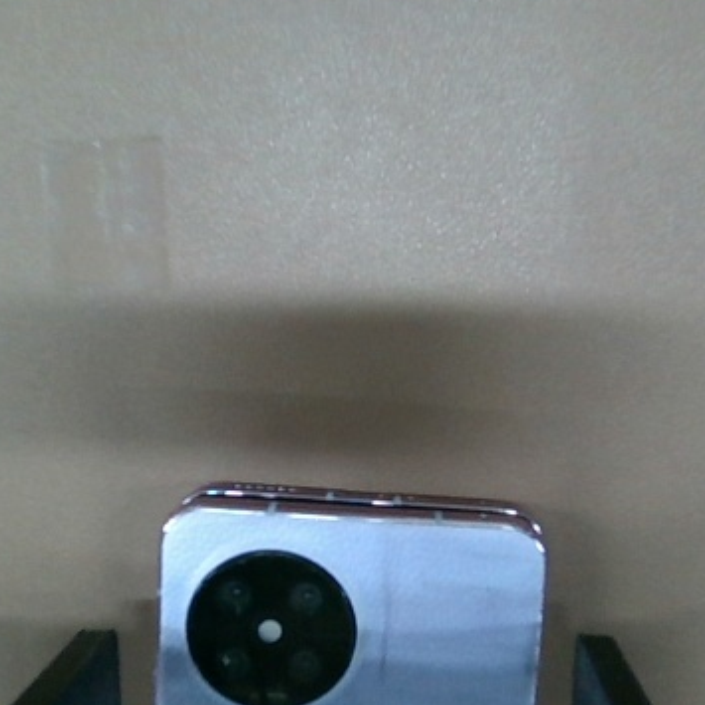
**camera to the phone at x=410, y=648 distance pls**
14.2cm

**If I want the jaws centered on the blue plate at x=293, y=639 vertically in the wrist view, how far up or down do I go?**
Blue plate not found

